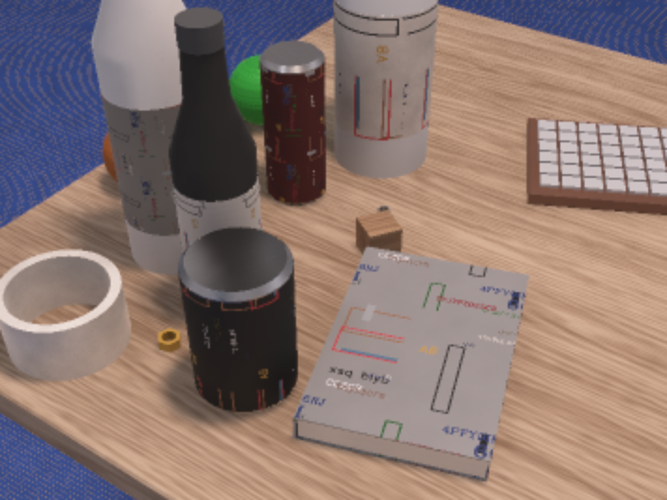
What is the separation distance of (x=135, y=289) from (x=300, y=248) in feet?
0.462

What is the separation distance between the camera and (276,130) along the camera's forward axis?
76.5 centimetres

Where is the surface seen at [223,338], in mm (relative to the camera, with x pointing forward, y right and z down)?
(570, -69, 56)

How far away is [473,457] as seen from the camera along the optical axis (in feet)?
1.844

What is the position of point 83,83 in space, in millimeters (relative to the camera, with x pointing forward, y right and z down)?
(2811, -765, -508)

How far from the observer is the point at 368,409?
59.4 centimetres

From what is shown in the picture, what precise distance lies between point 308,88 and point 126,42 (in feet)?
0.558

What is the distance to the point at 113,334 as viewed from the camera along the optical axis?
2.125 ft

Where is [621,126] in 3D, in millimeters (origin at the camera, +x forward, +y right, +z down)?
(883, 274, -117)

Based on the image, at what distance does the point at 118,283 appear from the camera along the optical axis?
654 mm

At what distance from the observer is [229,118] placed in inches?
23.57

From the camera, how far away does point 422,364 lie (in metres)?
0.627

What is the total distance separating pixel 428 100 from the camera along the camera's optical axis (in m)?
0.824

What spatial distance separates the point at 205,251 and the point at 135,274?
0.175 metres

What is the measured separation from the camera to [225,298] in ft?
1.808
